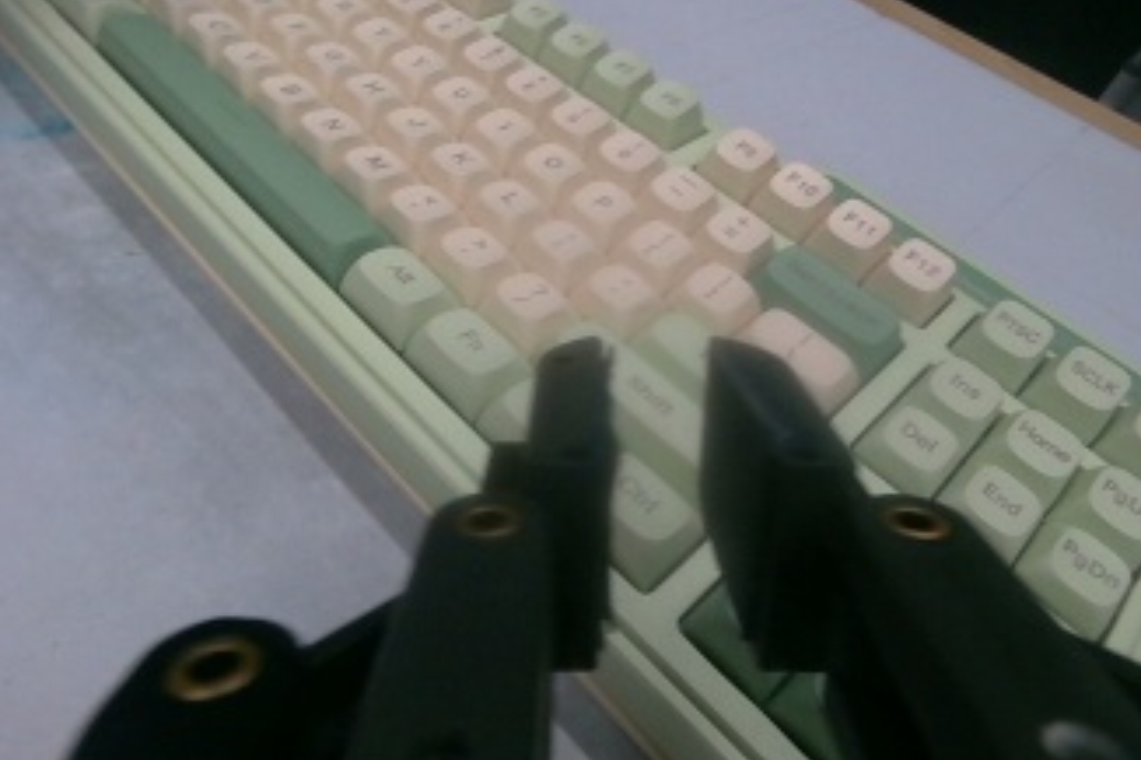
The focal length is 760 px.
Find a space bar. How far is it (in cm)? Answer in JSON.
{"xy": [320, 218], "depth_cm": 17.1}
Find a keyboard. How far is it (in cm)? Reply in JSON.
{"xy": [456, 194], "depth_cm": 18.9}
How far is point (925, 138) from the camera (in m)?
0.323
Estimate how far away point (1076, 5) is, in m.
1.384
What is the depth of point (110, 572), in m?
0.139
